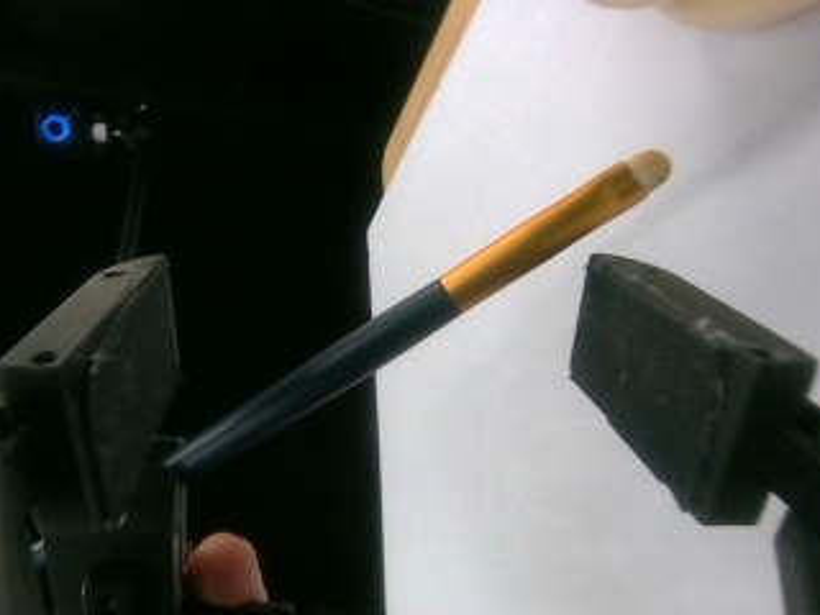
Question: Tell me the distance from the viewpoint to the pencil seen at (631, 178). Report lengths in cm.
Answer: I'd estimate 9.0 centimetres.

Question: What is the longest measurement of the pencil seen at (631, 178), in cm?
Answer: 9.9 centimetres.

